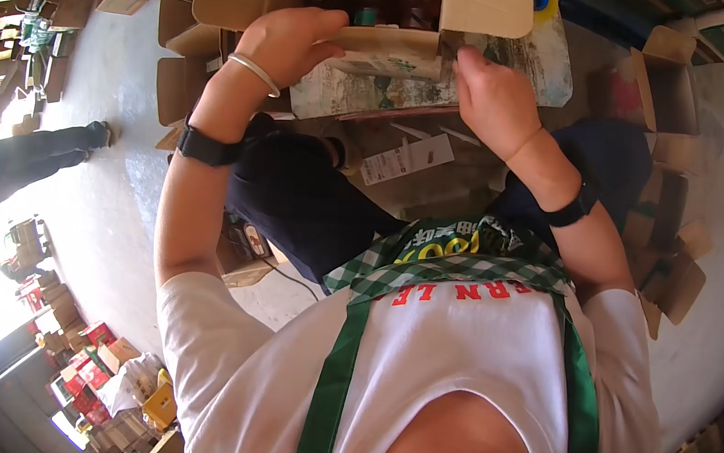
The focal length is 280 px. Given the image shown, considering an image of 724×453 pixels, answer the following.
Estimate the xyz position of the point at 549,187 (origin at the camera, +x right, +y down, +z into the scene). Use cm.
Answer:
(17.5, -3.4, 22.2)

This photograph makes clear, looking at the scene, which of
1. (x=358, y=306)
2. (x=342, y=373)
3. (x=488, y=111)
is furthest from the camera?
(x=358, y=306)

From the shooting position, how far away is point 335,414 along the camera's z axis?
0.16 metres

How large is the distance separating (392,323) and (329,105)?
18.28 inches

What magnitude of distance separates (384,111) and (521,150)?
0.36m

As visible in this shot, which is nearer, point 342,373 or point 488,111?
point 342,373

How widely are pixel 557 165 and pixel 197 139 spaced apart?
0.32 meters

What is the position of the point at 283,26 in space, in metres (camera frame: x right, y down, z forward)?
(-0.067, -0.168, 0.190)

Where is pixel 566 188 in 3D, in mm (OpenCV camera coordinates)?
(192, -33, 215)

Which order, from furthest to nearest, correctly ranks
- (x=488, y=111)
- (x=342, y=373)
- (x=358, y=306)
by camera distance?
(x=358, y=306)
(x=488, y=111)
(x=342, y=373)

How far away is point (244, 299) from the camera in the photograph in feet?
3.73

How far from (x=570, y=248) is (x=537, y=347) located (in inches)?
5.05

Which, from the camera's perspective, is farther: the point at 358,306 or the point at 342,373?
the point at 358,306

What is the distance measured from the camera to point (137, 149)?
1.05 m

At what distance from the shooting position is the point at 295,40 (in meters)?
0.20

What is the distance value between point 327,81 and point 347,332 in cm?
48.2

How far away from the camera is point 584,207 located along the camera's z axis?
0.21 m

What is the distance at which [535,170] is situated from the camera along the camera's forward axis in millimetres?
221

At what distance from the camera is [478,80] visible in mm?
203

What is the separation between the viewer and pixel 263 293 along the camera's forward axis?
1054 mm

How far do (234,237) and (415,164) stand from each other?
1.729ft

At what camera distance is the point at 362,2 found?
264 millimetres
